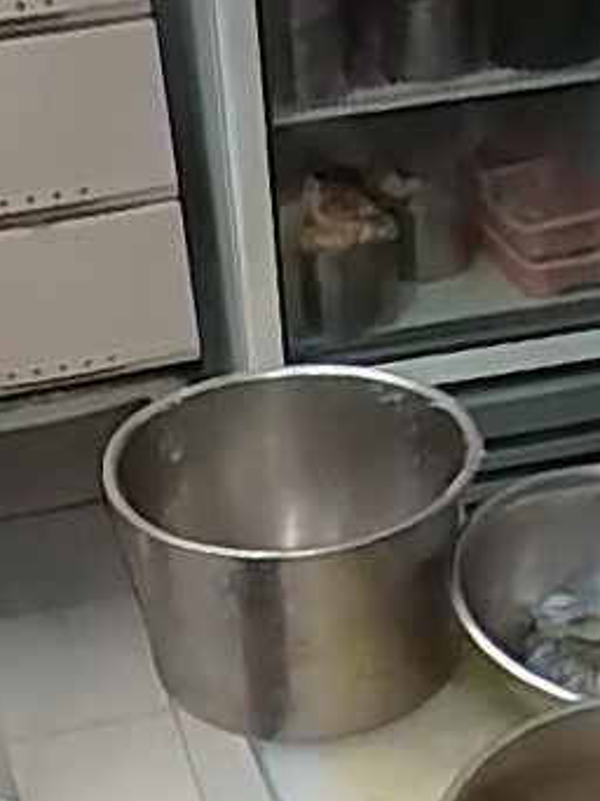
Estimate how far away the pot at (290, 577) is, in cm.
60.0
